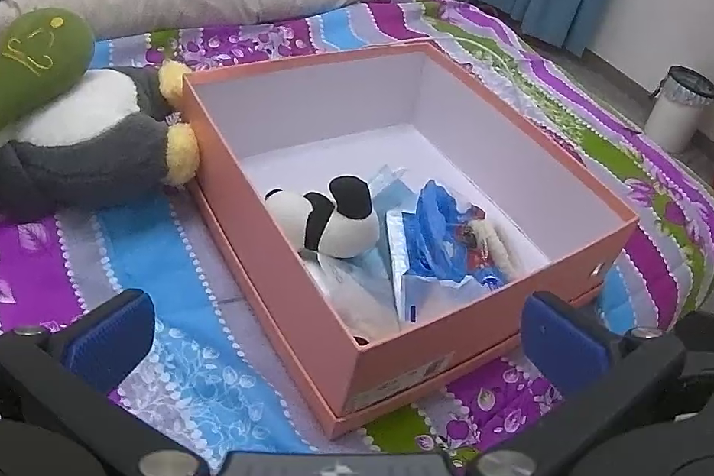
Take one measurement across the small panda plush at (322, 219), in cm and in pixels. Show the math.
Actual size ≈ 5.7 cm
Opposite edges: (317, 191), (330, 256)
Apparent size = √((330 − 317)² + (256 − 191)²) = 66 px
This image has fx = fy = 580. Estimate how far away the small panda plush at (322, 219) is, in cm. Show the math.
Distance from the camera = focal length × actual size ÷ apparent size = 580 × 5.7 ÷ 66 = 50.1 cm
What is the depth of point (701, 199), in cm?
74.3
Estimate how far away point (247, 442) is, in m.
0.374
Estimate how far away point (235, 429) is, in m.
0.382
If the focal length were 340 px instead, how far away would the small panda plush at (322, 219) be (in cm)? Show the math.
Distance from the camera = focal length × actual size ÷ apparent size = 340 × 5.7 ÷ 66 = 29.4 cm
